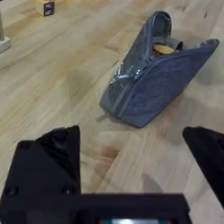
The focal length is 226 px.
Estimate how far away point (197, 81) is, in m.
0.433
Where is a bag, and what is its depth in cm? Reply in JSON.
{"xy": [157, 84], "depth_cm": 31.3}
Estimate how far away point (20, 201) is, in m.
0.100
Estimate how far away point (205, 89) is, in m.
0.420
